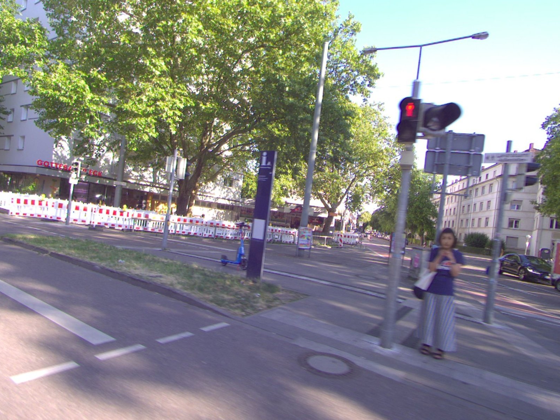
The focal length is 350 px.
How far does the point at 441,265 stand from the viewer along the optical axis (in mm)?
4531

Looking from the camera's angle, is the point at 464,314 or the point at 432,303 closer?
the point at 432,303

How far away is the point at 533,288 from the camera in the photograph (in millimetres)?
16429

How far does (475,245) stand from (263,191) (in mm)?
61222

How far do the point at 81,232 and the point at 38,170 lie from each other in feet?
47.8

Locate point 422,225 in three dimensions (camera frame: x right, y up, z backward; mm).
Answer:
(31529, -3432, -77692)

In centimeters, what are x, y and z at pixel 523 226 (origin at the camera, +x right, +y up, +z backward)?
(4027, -262, -5863)

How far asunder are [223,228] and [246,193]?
5266 centimetres

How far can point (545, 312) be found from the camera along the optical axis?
10.1 meters

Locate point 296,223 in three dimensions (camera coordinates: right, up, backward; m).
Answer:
(2.76, -2.25, -59.46)

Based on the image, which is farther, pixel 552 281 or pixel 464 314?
pixel 552 281

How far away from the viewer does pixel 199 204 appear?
146 ft

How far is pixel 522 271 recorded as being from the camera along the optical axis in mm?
19551

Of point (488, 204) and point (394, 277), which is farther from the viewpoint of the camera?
point (488, 204)

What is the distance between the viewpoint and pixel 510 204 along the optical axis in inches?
2359

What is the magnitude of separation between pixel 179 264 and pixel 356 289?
15.5 feet

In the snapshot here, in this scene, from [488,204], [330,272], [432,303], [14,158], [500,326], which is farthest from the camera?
[488,204]

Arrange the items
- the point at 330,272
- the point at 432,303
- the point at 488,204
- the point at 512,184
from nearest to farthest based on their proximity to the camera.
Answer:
the point at 432,303 < the point at 330,272 < the point at 512,184 < the point at 488,204

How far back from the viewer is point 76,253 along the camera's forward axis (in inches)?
346

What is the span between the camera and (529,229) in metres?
58.2

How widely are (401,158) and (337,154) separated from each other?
1460 cm

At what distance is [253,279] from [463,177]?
270 inches

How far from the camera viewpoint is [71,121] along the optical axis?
55.0 feet
